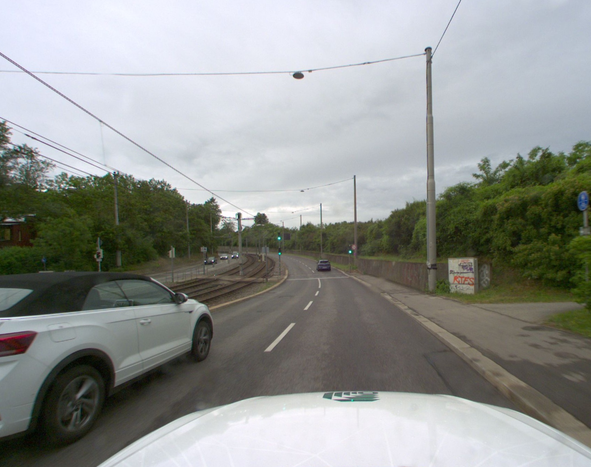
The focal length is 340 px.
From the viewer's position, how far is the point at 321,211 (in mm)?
72857

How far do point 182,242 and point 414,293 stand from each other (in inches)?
2296

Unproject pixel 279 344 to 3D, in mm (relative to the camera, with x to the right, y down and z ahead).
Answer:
(-282, 2201, 6716)

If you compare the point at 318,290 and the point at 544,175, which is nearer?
the point at 544,175

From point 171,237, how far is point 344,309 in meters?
50.6

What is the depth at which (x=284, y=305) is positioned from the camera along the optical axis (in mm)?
13396

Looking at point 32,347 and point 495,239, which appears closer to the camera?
point 32,347

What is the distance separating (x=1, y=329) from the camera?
9.19 ft

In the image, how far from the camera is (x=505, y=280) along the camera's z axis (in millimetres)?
12644

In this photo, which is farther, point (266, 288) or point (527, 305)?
point (266, 288)

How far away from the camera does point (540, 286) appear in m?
11.5

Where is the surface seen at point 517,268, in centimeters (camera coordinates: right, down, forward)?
(949, 143, 1309)

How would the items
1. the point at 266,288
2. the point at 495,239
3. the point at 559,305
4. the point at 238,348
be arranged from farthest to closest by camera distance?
the point at 266,288, the point at 495,239, the point at 559,305, the point at 238,348

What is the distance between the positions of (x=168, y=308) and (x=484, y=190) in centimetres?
1601

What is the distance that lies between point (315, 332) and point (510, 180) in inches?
587

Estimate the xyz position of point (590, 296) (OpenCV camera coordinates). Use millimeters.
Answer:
(5984, 1231, 5939)

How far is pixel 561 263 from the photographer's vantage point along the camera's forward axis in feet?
35.3

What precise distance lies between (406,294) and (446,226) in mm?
4872

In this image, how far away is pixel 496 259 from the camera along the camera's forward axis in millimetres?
13734

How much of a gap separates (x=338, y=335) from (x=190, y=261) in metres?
64.6

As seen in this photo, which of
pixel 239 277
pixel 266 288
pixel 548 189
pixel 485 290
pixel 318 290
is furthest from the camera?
pixel 239 277

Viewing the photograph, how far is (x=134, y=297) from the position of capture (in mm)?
4429

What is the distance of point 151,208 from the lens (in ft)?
181
